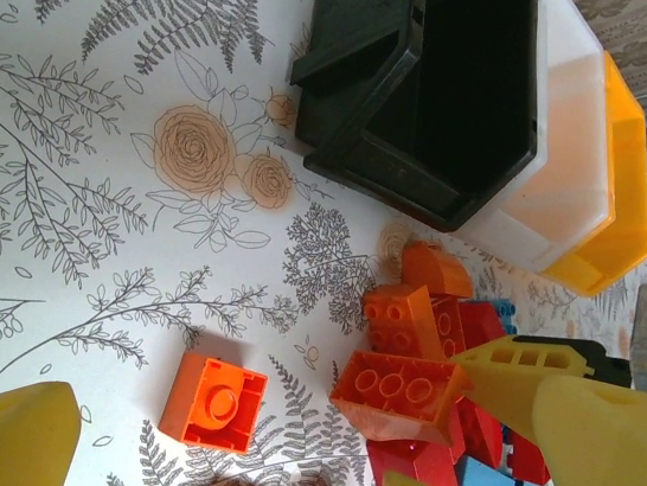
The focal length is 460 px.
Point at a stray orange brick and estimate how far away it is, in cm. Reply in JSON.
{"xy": [212, 408], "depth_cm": 17.9}
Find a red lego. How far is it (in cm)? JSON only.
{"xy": [480, 324], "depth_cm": 29.4}
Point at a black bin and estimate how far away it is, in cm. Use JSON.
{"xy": [417, 116], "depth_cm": 31.3}
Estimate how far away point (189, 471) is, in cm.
18.7
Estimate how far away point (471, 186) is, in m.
0.27
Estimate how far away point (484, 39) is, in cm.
29.0
